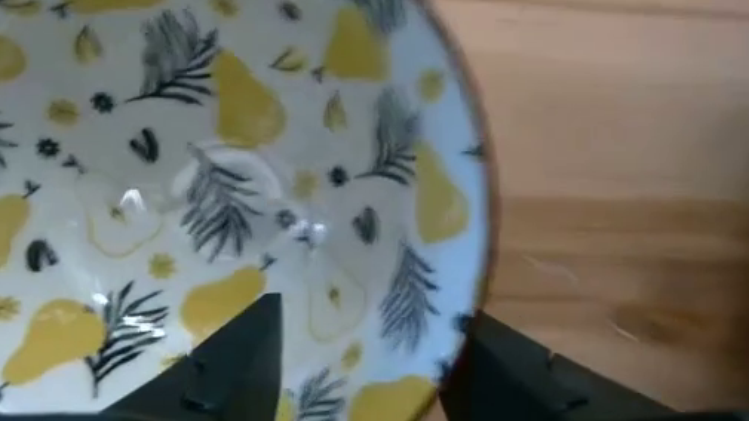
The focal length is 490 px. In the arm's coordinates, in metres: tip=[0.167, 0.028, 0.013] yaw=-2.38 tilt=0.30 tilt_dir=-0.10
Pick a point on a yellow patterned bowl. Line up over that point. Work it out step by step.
Yellow patterned bowl: at (125, 223)
Where the gripper would land: (375, 280)
Error right in the image ≈ -0.056 m
Error up in the image ≈ 0.019 m
Image right, in the arm's axes = (cos(yaw), sin(yaw)) = (cos(-2.38), sin(-2.38)) = (-0.724, -0.690)
Image up, in the arm's axes = (-sin(yaw), cos(yaw)) = (0.690, -0.724)
Move = error right × image right + error up × image up = -0.056 × (-0.724, -0.690) + 0.019 × (0.690, -0.724) = (0.054, 0.025) m
Target = tip + move = (0.167, 0.028) + (0.054, 0.025) = (0.221, 0.053) m
Distance to move = √(0.054² + 0.025²) = 0.060 m
Lined up already (within 0.02 m)? 0.060 ≥ 0.02, so no
